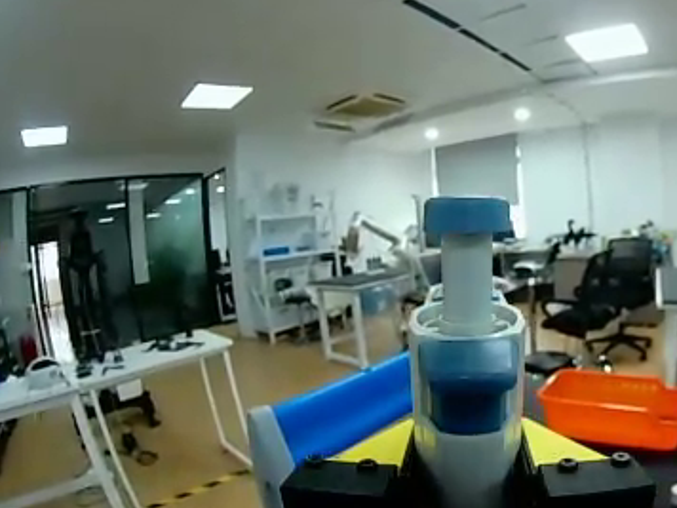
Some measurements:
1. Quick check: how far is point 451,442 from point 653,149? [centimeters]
The real-world distance between point 451,442 and point 653,149 is approximately 555 cm.
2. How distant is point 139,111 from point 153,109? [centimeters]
The real-world distance between point 153,109 and point 139,111 is approximately 15 cm.
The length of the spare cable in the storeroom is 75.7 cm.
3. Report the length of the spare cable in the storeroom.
The spare cable in the storeroom is 75.7 cm long.
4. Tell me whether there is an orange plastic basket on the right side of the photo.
Yes, there is.
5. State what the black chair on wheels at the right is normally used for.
It is normally used for sitting on while working at a desk.
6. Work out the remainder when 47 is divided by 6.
The remainder when 47 is divided by 6 is 5.
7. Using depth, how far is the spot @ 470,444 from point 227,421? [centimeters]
The vector from the spot @ 470,444 to point 227,421 has a length of 294 cm.
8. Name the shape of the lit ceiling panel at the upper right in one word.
Rectangular
